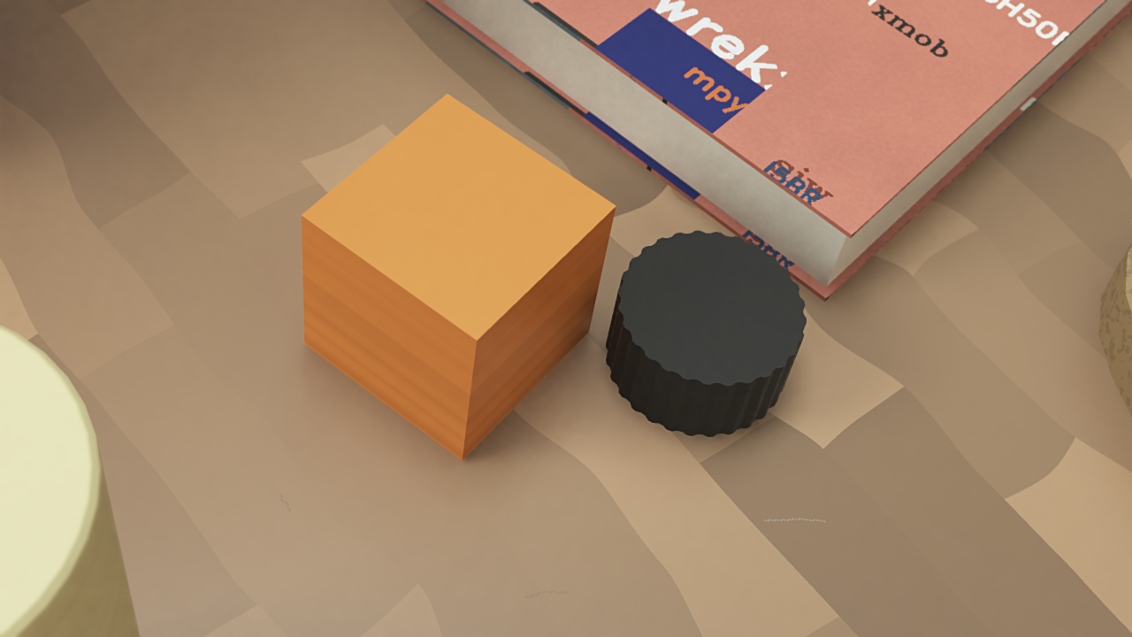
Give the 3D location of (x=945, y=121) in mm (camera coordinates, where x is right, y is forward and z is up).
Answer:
(67, 294, 35)

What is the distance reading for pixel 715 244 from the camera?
27.7 cm

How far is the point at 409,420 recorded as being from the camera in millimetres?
268

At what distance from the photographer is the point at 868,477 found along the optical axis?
0.272m

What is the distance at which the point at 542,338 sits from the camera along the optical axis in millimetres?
263

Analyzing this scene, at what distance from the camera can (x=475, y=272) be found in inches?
9.63

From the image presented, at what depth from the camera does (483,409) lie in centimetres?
25.9

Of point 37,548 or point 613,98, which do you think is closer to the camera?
point 37,548

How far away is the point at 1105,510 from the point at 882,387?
4.1 cm

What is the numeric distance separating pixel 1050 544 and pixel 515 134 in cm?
11.8

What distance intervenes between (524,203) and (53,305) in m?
0.082

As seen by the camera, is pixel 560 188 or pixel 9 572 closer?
pixel 9 572

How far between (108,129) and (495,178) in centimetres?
8.2

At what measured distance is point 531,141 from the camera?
306 mm

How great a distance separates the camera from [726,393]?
10.32 inches

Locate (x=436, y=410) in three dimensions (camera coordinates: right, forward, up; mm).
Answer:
(-20, 259, -14)

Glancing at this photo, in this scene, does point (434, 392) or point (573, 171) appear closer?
point (434, 392)
